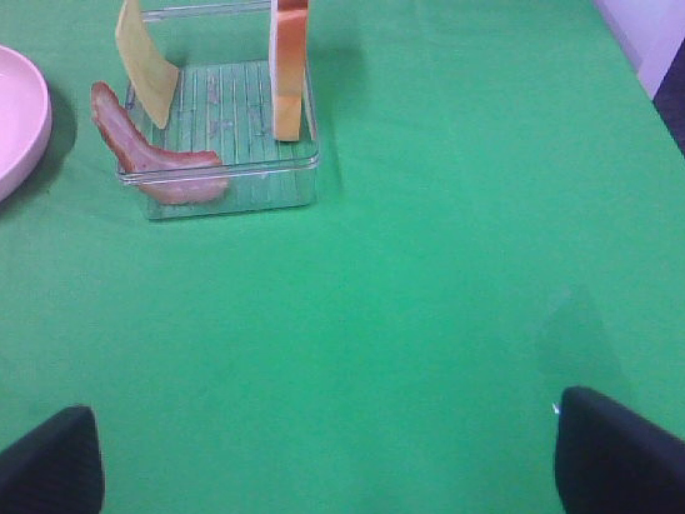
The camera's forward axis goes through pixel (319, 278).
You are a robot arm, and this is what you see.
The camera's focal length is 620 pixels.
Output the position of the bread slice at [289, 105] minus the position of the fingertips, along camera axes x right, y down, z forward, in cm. (-2.1, -15.5, 33.2)
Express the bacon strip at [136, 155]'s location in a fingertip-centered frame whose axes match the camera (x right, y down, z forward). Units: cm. (-12.1, -11.2, 29.7)
